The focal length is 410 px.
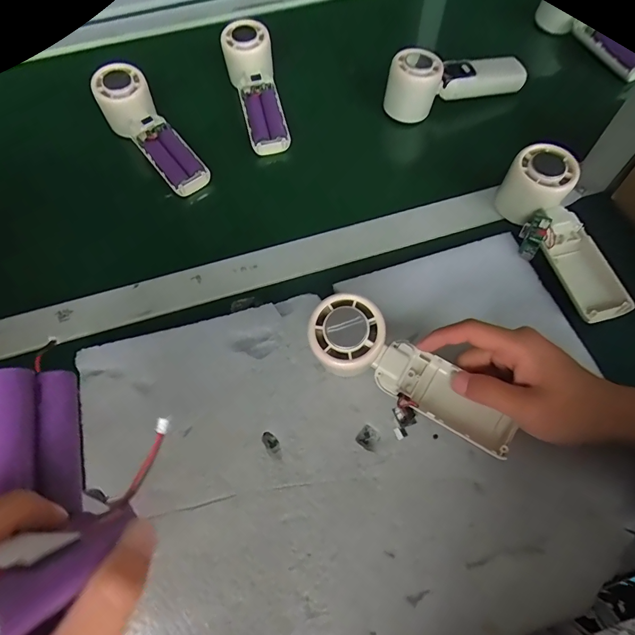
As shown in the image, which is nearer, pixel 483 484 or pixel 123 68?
pixel 483 484

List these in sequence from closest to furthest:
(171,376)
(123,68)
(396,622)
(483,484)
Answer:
(396,622) → (483,484) → (171,376) → (123,68)

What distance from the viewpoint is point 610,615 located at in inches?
11.65

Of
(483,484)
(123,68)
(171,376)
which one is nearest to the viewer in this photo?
(483,484)

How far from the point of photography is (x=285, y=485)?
1.000ft

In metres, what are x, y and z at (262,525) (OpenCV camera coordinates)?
(-0.039, 0.147, 0.293)

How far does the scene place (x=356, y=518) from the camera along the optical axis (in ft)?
0.96

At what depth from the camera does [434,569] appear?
27.8 centimetres

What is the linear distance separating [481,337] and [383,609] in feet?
0.62

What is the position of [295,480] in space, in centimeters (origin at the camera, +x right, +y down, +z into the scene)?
(-1.6, 12.0, 30.6)

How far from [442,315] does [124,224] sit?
482 millimetres

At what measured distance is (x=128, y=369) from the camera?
341mm

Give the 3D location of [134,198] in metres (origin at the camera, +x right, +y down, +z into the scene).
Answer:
(-0.263, -0.172, 0.596)

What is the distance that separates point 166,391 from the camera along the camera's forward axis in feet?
1.10

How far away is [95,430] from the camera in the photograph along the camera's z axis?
321 millimetres

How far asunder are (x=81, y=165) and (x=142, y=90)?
0.656 ft

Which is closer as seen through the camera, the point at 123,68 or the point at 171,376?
the point at 171,376

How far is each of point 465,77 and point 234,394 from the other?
1.400 ft

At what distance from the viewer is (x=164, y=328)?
1.167 feet

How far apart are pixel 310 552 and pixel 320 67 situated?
538 millimetres

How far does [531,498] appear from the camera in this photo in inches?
11.50

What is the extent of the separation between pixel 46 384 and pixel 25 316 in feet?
0.76
